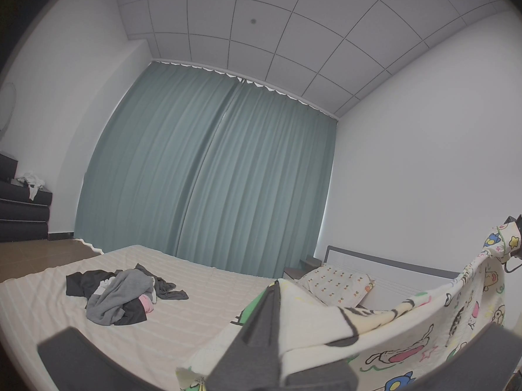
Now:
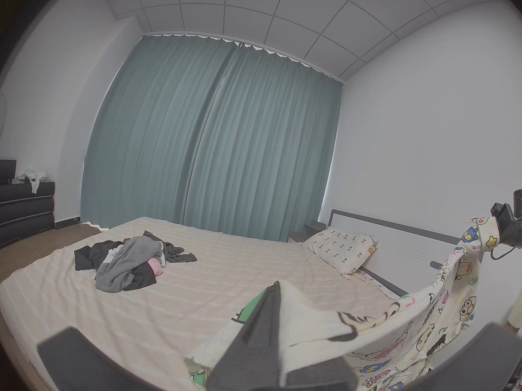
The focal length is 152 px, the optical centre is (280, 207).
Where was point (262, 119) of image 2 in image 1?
[260, 155]
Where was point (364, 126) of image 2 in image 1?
[358, 163]
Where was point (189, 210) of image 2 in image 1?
[183, 241]
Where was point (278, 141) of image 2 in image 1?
[275, 177]
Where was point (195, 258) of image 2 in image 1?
[187, 296]
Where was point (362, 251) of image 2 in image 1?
[359, 289]
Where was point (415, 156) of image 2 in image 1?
[409, 193]
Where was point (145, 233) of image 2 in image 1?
[137, 266]
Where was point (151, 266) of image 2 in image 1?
[142, 303]
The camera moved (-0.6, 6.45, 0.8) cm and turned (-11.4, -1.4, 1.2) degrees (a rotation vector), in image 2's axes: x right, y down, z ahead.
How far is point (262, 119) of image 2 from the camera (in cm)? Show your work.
In image 1: (260, 155)
Lens distortion: too large to triangulate
Estimated depth ≈ 166.2 cm
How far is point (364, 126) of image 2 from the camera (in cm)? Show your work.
In image 1: (358, 163)
Lens distortion: too large to triangulate
Estimated depth ≈ 144.1 cm
